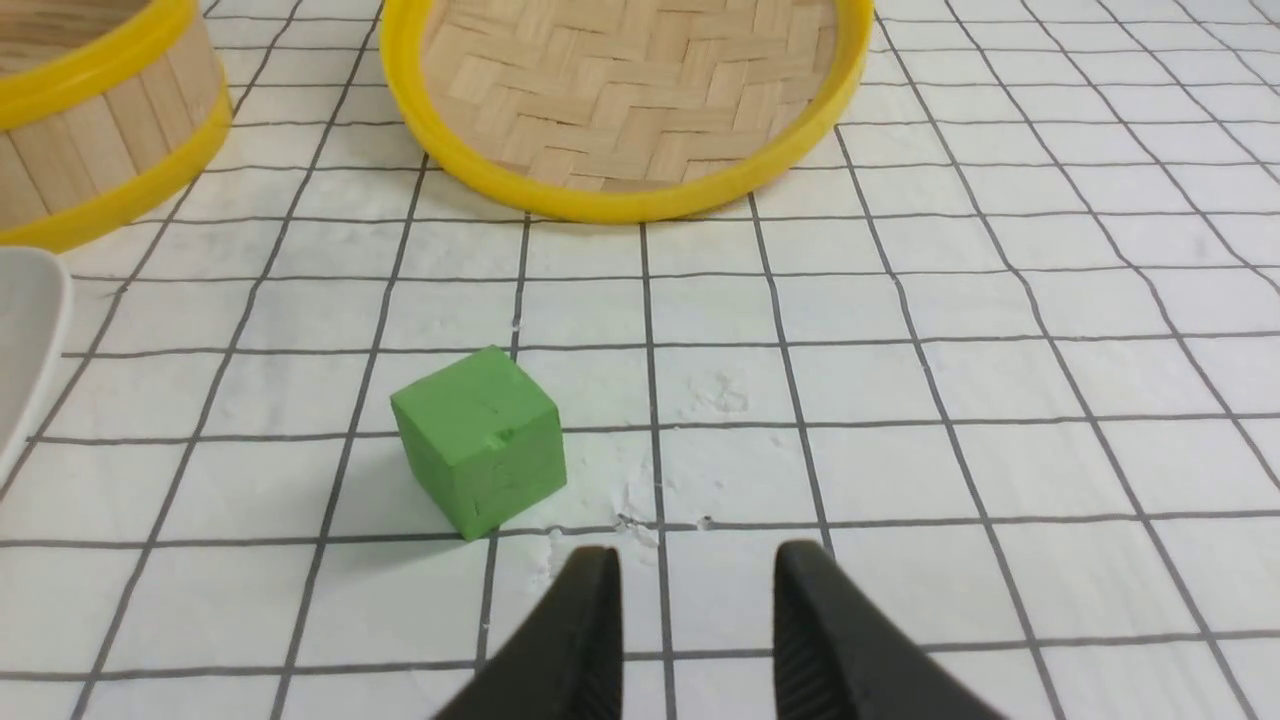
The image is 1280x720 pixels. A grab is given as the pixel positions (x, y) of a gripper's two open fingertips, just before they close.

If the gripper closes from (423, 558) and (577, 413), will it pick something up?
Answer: Yes

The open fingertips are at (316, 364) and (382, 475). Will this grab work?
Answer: No

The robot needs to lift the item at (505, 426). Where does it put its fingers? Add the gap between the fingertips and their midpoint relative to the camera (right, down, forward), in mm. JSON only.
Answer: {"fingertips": [[397, 513], [564, 418]], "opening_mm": 58, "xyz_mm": [-52, 26, 269]}

